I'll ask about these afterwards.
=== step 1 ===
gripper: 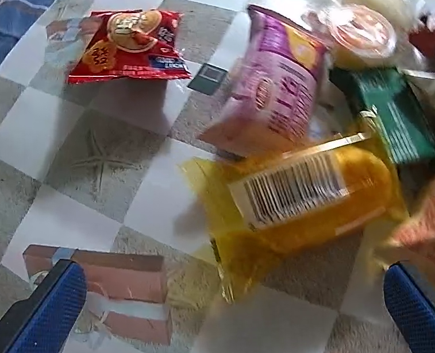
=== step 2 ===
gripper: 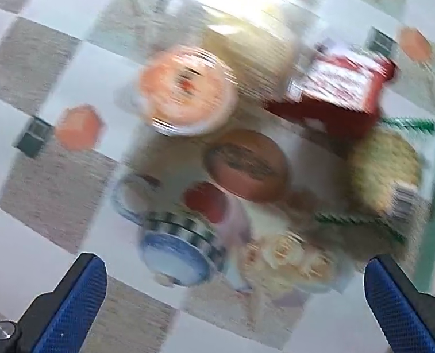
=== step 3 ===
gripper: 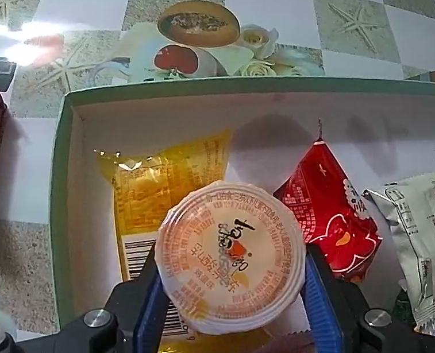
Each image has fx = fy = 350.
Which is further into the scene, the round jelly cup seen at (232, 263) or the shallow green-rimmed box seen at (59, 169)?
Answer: the shallow green-rimmed box
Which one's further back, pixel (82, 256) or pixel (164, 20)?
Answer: pixel (164, 20)
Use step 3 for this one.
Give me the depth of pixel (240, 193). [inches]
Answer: approximately 4.4 inches
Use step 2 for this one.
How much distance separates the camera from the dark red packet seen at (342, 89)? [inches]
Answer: approximately 6.7 inches
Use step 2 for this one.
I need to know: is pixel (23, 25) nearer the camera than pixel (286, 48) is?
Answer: no
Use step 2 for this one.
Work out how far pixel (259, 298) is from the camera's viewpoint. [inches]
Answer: approximately 7.6 inches
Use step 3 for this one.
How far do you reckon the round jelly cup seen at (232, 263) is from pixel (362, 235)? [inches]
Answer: approximately 2.3 inches
